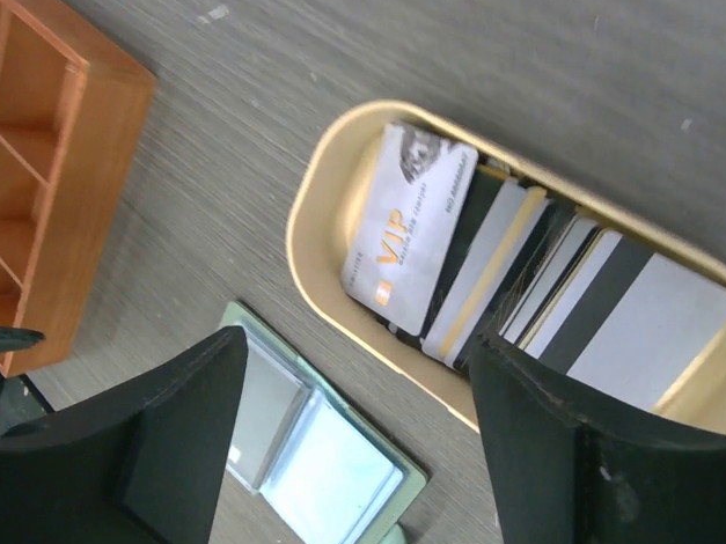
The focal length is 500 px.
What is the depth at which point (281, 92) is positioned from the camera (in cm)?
28.2

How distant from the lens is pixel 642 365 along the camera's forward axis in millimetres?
191

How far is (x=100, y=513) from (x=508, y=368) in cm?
8.0

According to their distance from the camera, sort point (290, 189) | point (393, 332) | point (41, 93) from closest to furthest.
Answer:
point (393, 332) < point (290, 189) < point (41, 93)

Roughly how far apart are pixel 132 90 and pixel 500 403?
1.011ft

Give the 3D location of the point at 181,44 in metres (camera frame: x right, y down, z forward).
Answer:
(-0.114, -0.143, 0.314)

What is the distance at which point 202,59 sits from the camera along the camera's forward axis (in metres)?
0.31

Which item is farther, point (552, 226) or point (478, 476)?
point (478, 476)

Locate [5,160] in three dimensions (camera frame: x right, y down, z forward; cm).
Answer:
(-26.7, -8.3, 37.2)

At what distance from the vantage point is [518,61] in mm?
218

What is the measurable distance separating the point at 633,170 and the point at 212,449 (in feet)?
0.61

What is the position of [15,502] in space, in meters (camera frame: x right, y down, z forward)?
(-0.037, 0.024, 0.052)

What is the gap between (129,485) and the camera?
74mm

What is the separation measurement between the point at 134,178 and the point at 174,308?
96mm

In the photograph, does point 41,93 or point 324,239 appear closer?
point 324,239

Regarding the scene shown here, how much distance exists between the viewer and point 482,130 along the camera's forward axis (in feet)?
0.75

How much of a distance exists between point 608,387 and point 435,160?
0.383 feet

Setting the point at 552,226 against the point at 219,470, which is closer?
the point at 219,470

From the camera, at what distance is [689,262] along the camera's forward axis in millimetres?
184

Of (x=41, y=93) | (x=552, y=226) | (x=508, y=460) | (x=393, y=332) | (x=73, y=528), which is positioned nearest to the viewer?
(x=73, y=528)

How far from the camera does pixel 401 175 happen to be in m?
0.23

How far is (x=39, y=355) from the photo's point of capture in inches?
15.91

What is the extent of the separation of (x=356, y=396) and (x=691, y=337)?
16.8 cm
